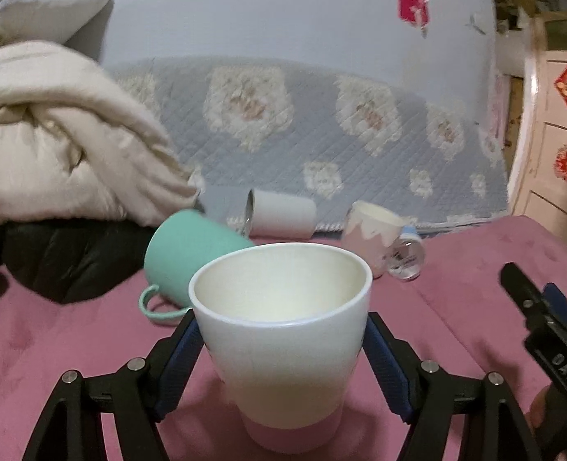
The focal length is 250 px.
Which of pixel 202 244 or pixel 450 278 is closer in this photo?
pixel 202 244

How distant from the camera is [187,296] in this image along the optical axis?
0.633 ft

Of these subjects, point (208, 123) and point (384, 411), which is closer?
point (384, 411)

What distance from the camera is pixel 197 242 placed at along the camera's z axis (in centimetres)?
20.1

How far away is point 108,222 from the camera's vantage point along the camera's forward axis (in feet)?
0.813

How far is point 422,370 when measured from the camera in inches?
2.54

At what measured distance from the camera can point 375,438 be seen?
0.443 ft

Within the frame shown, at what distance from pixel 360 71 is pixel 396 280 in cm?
55.1

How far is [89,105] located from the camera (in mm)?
202

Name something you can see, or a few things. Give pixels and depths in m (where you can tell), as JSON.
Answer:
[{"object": "pink cover", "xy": [35, 343]}, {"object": "cup", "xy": [282, 343], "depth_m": 0.075}]

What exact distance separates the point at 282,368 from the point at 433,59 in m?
0.924

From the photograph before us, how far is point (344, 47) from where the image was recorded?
0.533m

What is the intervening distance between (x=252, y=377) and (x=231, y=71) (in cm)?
55.1

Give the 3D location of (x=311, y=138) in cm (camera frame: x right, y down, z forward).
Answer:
(6.1, -19.9, 51.9)

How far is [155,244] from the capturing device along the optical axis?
19.7 centimetres

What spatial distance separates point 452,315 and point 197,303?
362mm

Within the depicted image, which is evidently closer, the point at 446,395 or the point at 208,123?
the point at 446,395

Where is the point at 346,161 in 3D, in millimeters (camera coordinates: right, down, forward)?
(140, -156, 541)
